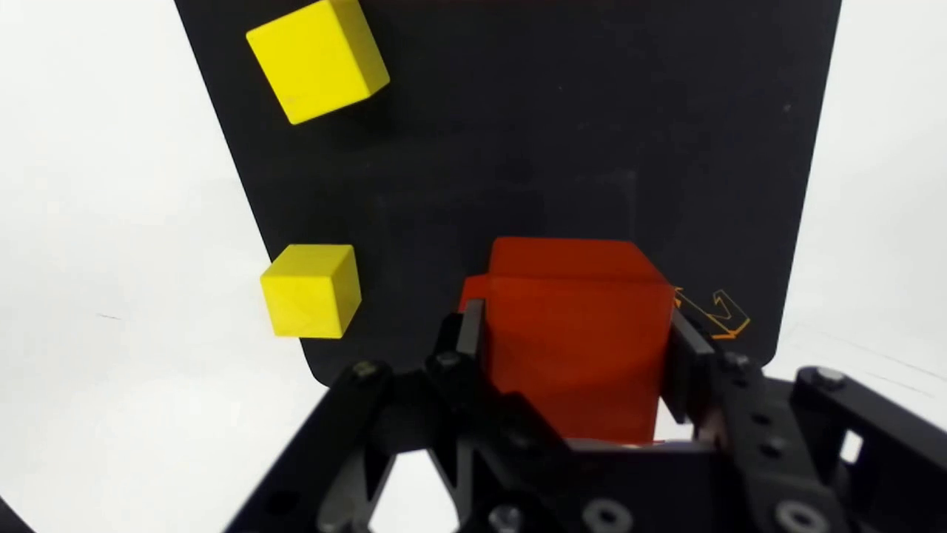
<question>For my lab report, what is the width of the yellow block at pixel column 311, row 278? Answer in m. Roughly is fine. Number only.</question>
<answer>0.07</answer>
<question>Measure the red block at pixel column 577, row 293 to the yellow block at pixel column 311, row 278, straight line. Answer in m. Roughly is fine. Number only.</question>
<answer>0.23</answer>
